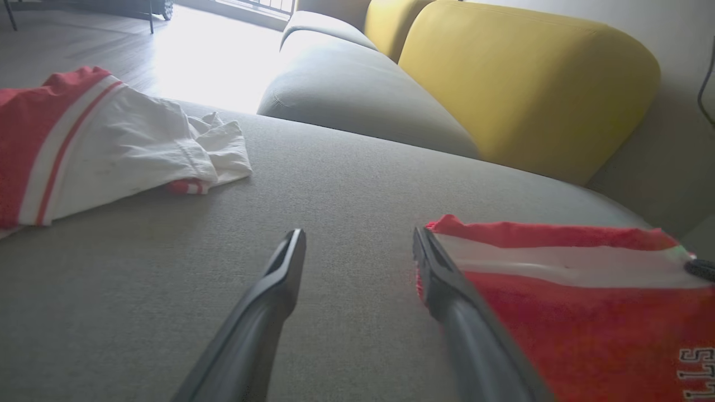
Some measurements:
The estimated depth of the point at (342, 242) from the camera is 23.2 centimeters.
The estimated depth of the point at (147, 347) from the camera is 14.3 centimeters.
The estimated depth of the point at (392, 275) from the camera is 22.2 centimeters.
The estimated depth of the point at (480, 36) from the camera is 87.2 centimeters.
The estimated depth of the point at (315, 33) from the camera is 131.9 centimeters.
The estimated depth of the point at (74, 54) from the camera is 125.4 centimeters.
